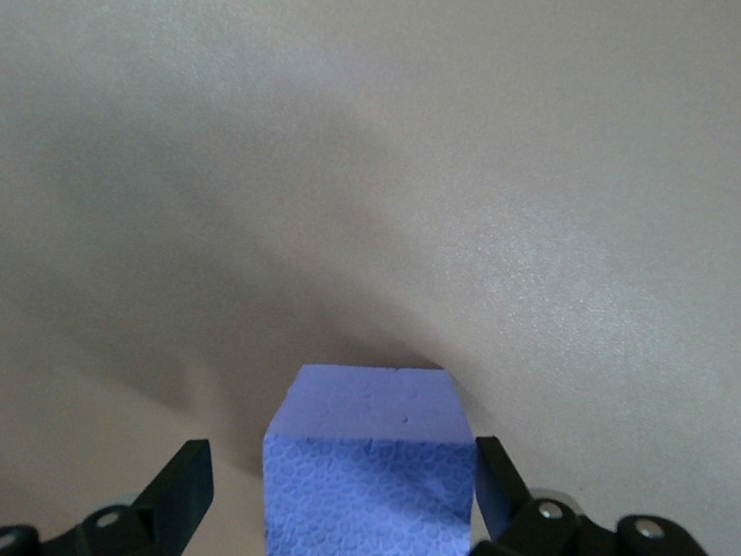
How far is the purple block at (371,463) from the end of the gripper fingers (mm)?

40 mm.

